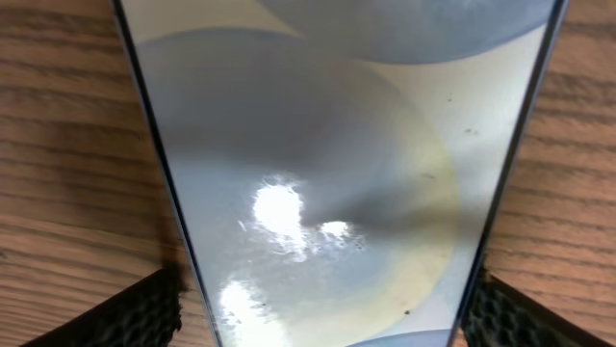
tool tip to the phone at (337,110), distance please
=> approximately 2 in
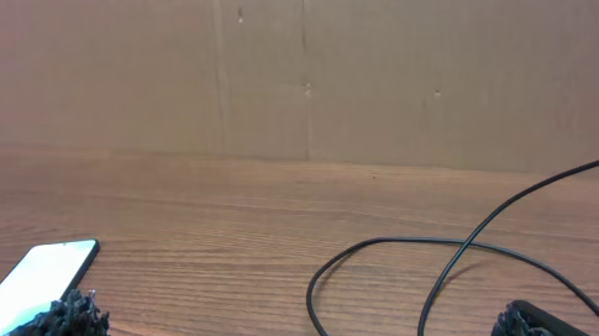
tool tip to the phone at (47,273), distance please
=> approximately 16 in
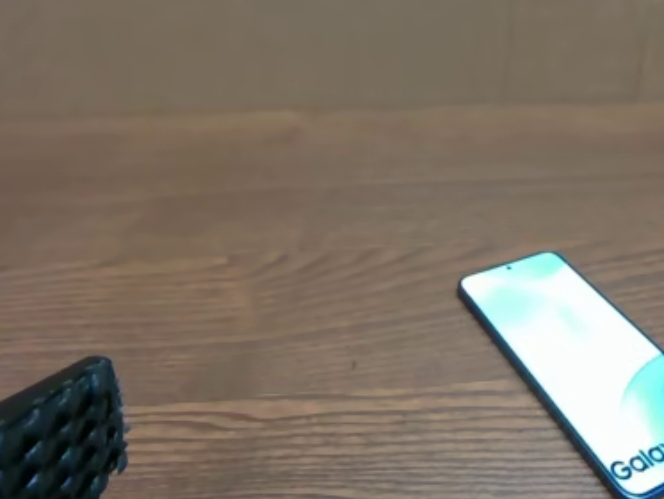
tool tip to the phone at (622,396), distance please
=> approximately 9 in
